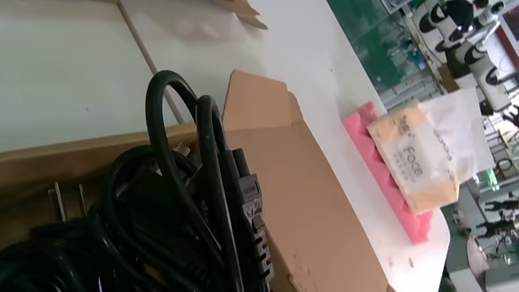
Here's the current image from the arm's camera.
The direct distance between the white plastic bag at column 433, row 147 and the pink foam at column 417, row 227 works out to 12.7 centimeters.
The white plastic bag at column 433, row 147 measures 15.1 centimeters across.
